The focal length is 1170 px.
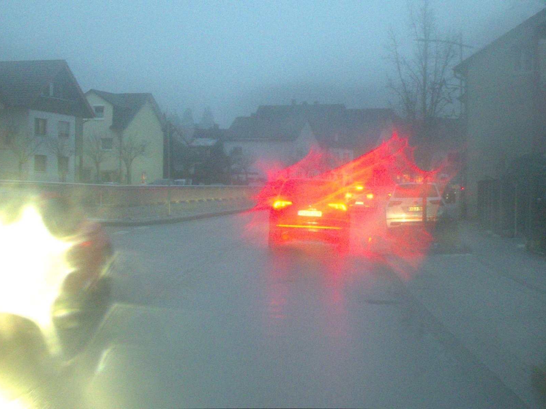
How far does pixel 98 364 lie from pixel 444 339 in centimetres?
355

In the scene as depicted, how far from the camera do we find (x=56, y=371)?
1019 cm

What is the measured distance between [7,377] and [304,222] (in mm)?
16445

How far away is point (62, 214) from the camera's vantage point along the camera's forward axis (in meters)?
12.2

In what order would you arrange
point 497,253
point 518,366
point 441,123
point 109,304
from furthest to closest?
1. point 441,123
2. point 497,253
3. point 109,304
4. point 518,366

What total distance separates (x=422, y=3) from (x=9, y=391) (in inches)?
771

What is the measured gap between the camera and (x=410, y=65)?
2660 cm

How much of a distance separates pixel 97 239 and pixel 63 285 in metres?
1.61

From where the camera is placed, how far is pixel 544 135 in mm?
52270

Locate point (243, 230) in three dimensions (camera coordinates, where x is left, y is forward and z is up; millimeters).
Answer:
(625, 24783, -554)

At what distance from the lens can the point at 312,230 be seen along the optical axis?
24.9m

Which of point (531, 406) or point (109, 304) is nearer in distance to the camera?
point (531, 406)

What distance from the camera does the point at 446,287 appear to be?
1675 cm

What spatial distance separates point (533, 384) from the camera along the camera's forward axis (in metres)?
8.77

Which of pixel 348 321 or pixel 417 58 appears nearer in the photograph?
pixel 348 321

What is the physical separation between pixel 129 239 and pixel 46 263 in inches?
126

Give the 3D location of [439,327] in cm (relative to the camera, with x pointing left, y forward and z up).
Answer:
(-178, 1256, -132)

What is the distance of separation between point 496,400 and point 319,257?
54.5 feet

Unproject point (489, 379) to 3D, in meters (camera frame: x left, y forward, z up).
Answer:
(-1.68, 9.12, -1.35)

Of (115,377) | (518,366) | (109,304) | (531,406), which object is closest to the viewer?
(531,406)

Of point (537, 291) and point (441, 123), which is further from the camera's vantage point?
point (441, 123)

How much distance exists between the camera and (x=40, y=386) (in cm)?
846

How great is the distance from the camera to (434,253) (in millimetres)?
24699
